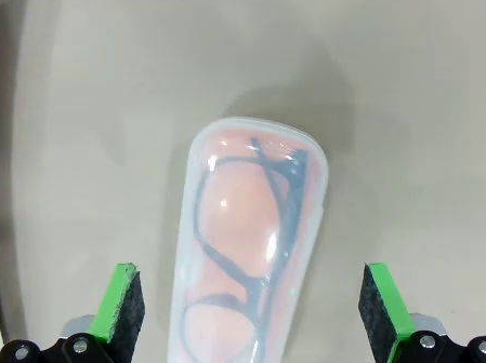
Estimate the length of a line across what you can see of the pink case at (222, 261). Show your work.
Real size ~ 7.0 cm
Endpoints: (176, 253), (303, 275)
Size in the image = sqrt((303 - 176)**2 + (275 - 253)**2) = 129 px
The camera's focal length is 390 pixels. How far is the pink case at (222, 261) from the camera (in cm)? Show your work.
Depth = focal length * real size / size in the image = 390 * 7.0 / 129 = 21.2 cm
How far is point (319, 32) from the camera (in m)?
0.170
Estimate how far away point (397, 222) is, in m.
0.194
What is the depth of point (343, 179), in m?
0.189
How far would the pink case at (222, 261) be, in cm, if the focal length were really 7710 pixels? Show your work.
Depth = focal length * real size / size in the image = 7710 * 7.0 / 129 = 418.4 cm
